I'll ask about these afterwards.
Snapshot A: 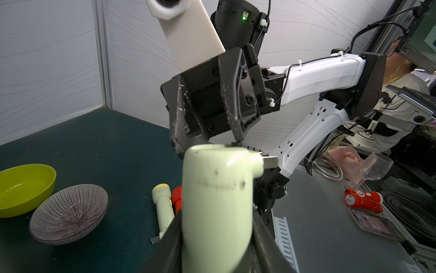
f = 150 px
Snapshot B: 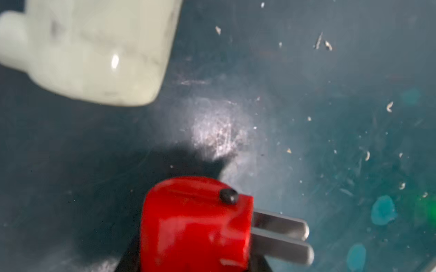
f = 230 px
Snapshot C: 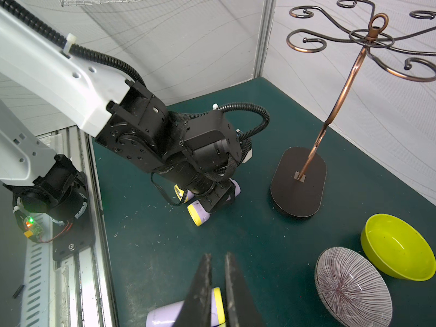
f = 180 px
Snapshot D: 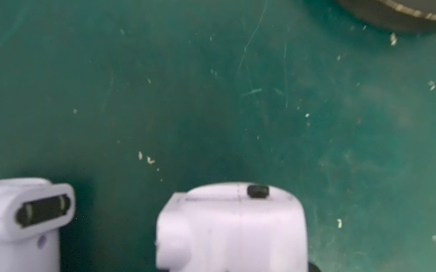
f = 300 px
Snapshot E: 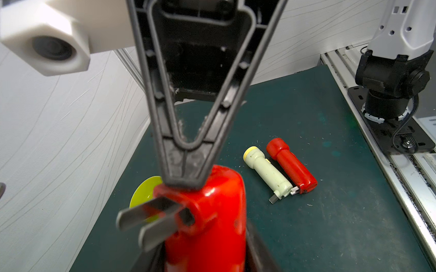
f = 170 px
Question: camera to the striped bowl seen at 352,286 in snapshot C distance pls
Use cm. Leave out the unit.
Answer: 34.5

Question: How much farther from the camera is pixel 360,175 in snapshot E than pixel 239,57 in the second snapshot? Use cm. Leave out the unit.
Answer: 26.1

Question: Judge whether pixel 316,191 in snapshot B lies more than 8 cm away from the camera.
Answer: yes

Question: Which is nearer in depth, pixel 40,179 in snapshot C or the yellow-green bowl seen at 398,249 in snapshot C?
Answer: pixel 40,179 in snapshot C

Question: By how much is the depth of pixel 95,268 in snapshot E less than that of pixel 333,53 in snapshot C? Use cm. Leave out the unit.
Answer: 14.5

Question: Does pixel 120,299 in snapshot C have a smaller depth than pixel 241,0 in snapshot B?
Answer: no

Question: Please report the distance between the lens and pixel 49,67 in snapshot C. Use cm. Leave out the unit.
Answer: 16.2

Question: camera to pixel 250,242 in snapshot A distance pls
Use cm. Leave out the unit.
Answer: 7.2

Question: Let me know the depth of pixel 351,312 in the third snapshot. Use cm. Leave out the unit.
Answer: 31.6

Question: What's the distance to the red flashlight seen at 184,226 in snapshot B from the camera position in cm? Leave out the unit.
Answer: 6.3

